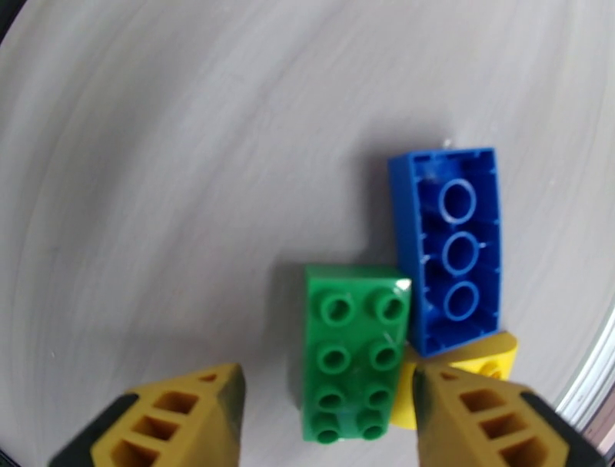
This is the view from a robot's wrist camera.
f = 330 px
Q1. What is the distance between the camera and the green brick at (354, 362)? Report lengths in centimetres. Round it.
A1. 9 centimetres

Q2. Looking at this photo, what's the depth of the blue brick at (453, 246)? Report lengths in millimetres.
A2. 97 millimetres

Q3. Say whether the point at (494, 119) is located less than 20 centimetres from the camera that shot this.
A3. yes

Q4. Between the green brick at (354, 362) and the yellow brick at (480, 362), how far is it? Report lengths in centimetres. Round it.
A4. 5 centimetres

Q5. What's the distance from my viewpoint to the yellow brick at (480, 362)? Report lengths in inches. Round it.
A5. 4 inches

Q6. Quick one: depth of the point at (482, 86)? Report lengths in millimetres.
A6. 108 millimetres

